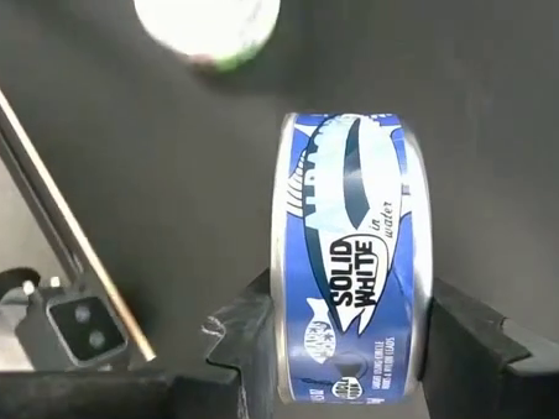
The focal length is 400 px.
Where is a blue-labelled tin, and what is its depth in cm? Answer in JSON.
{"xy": [353, 270], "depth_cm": 8.2}
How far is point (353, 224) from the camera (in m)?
0.08
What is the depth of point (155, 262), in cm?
26.9
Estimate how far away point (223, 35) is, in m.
0.24
